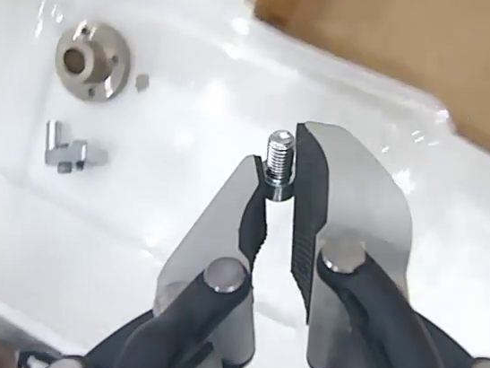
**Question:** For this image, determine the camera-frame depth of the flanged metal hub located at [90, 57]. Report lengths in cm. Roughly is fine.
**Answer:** 29

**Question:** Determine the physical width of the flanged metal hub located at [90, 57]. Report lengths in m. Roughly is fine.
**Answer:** 0.05

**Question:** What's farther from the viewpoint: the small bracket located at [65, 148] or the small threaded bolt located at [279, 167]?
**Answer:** small bracket

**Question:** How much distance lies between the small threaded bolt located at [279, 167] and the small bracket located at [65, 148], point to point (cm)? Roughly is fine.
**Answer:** 25

